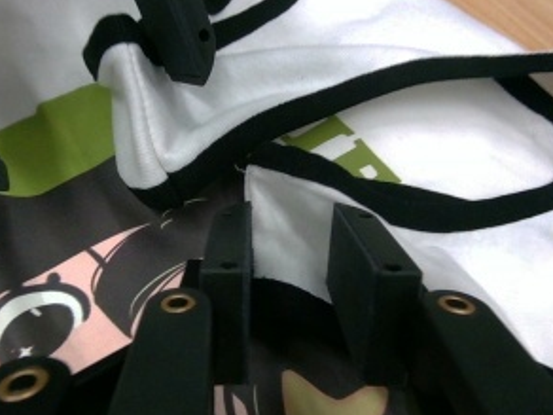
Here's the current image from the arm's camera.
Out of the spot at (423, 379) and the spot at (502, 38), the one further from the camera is the spot at (502, 38).
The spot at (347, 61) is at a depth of 134 millimetres.
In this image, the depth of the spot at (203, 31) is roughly 106 millimetres.
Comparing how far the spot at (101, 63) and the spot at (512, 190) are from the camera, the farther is the spot at (512, 190).
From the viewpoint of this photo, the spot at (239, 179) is 117 millimetres away.
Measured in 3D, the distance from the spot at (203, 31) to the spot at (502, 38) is 126 millimetres.
